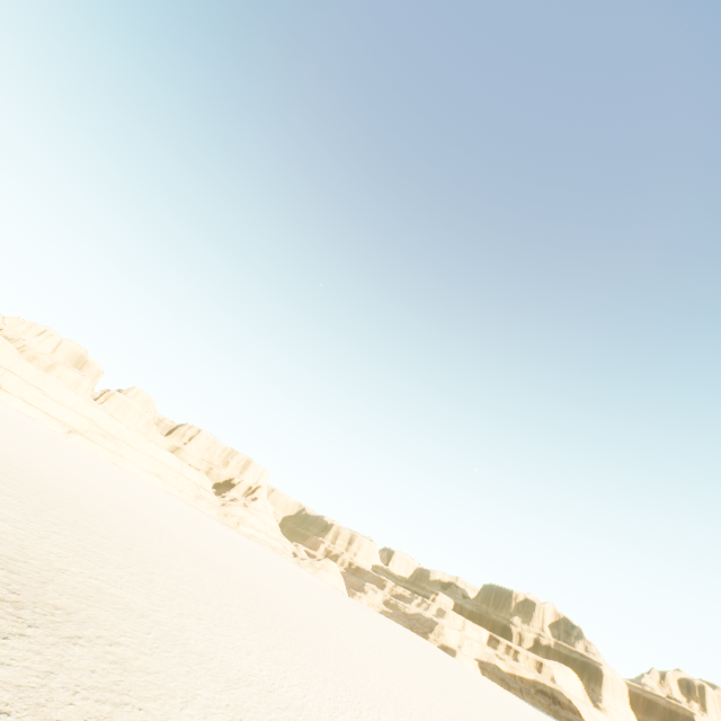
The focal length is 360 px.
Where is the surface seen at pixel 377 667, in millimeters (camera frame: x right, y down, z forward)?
(1019, 17923, 21047)

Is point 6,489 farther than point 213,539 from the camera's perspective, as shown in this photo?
No

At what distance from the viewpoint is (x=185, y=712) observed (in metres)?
6.43

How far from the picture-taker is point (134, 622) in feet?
29.0

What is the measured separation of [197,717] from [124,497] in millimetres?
32587

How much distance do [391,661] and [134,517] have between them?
21.0 metres

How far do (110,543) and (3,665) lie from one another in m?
11.3

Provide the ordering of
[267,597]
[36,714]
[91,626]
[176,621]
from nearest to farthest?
1. [36,714]
2. [91,626]
3. [176,621]
4. [267,597]

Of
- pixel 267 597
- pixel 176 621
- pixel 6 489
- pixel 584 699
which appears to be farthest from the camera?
pixel 584 699

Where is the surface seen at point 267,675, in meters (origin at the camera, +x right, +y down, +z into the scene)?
(-2.66, 9.01, 10.31)

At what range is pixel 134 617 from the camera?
9086 millimetres

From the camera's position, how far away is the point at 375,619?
66625 millimetres

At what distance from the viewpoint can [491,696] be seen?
44469mm

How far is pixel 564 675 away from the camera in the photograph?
74625 mm

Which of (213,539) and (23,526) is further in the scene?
(213,539)

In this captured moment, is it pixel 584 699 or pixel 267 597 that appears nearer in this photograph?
pixel 267 597

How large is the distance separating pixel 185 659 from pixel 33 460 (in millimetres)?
23975

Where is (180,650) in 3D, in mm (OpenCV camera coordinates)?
(-4361, 7041, 8750)

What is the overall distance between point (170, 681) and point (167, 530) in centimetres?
2418

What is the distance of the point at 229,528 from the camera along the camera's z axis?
76.6m

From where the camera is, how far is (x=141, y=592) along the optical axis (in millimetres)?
11180

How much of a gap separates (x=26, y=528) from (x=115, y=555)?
3414 mm

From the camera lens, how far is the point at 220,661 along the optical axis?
940cm
